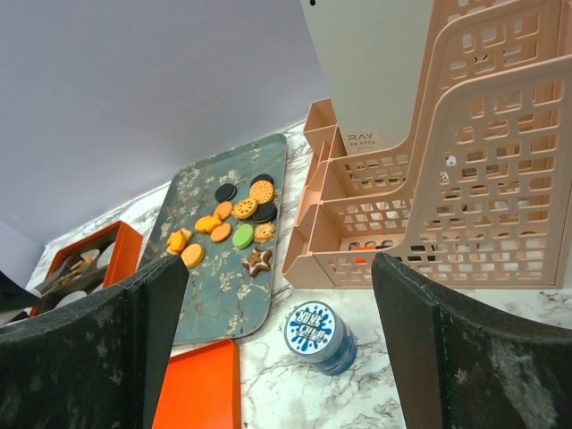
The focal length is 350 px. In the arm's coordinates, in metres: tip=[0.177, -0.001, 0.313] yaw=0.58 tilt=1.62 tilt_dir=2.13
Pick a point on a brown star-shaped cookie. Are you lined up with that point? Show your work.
Brown star-shaped cookie: pixel (256, 263)
Where the gripper would land if lowered straight down: (416, 421)
Offset right in the picture ≈ -0.184 m
Offset up in the picture ≈ 0.237 m
Picture right, in the arm's axes = (cos(yaw), sin(yaw)) = (cos(0.58), sin(0.58)) = (0.836, 0.548)
Picture up, in the arm's axes = (-sin(yaw), cos(yaw)) = (-0.548, 0.836)
Move = offset right × picture right + offset up × picture up = -0.184 × (0.836, 0.548) + 0.237 × (-0.548, 0.836) = (-0.284, 0.097) m
Goal = tip + move = (0.177, -0.001) + (-0.284, 0.097) = (-0.107, 0.096) m
Length of the move = √((-0.284)² + 0.097²) = 0.300 m
Lined up (within 0.02 m)? 0.300 ≥ 0.02, so no
